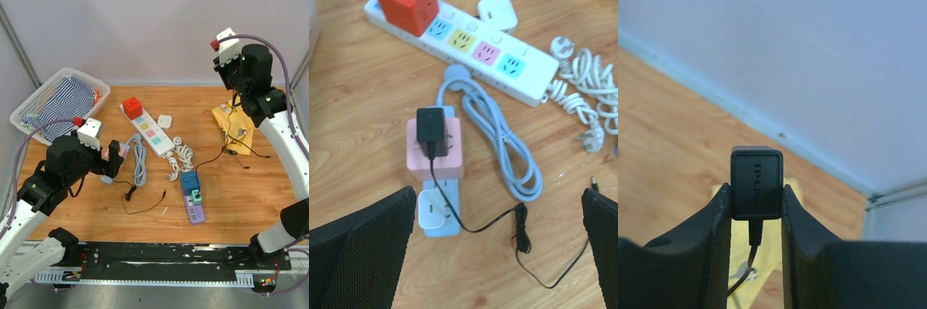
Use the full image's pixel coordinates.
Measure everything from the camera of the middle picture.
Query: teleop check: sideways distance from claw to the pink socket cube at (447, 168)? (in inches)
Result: left by 2.2 inches
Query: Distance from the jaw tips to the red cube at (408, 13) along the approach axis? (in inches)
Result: around 11.6 inches
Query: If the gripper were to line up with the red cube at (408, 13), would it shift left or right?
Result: left
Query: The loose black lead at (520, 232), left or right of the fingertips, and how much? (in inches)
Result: right by 1.1 inches
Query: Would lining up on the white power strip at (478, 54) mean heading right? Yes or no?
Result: no
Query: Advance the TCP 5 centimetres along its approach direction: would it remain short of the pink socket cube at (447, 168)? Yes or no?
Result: yes
